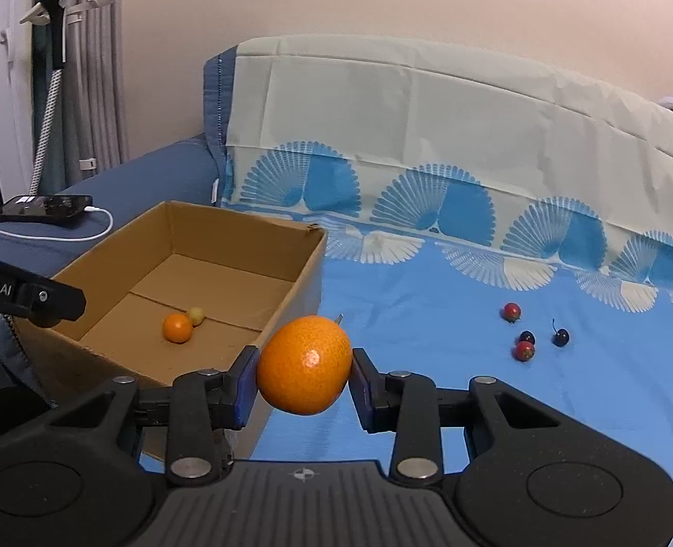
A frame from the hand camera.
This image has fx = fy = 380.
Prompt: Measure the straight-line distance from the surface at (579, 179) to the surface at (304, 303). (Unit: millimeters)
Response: ~676 millimeters

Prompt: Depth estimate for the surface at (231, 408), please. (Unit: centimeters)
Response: ~9.2 centimeters

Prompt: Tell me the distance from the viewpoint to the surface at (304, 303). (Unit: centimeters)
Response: ~47.4 centimeters

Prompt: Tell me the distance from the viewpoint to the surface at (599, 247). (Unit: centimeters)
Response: ~74.3 centimeters

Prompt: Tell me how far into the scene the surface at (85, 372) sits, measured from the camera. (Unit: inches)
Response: ~12.0 inches

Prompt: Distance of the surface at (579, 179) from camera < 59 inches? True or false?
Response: true

